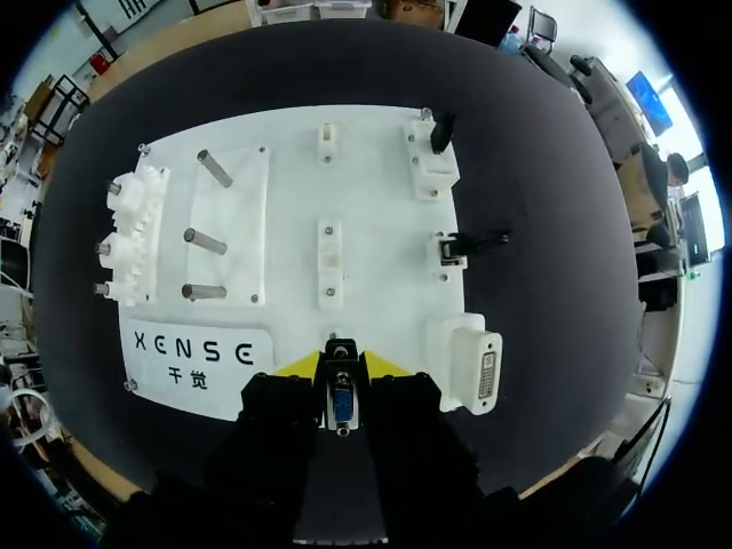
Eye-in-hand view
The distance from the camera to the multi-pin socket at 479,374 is 10 cm.
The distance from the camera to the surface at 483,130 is 19 cm.
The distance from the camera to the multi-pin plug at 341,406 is 10 cm.
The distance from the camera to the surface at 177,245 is 15 cm.
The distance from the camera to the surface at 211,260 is 15 cm.
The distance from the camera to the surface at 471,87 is 20 cm.
